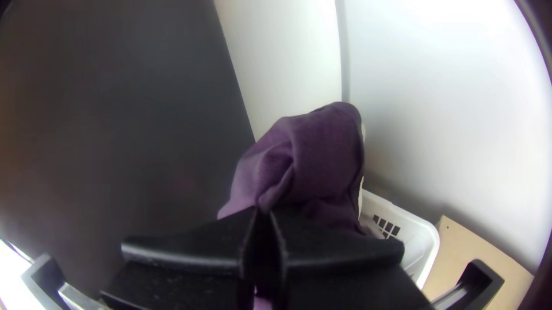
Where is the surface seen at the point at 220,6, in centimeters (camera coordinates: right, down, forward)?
(-18.4, -67.6, 67.1)

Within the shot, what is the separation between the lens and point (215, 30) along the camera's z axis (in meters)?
0.74

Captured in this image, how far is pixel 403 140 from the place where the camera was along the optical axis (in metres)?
0.45

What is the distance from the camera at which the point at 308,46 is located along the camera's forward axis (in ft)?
1.72

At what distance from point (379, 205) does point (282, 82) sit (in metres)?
0.55

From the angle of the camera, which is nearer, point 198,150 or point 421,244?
point 421,244

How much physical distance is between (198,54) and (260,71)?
0.926 ft

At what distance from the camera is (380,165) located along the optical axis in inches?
22.21

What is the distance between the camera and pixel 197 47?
2.374 ft

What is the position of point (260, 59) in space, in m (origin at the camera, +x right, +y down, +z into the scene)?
(-0.008, -0.397, 0.728)

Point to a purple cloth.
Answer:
[328,155]

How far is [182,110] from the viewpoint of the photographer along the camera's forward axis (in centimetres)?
79.7

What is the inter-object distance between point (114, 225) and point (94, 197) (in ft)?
0.56

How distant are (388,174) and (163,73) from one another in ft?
2.99

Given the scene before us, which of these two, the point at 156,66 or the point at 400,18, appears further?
the point at 156,66

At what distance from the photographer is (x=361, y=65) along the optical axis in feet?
1.42

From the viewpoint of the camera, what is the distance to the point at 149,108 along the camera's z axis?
69.1cm
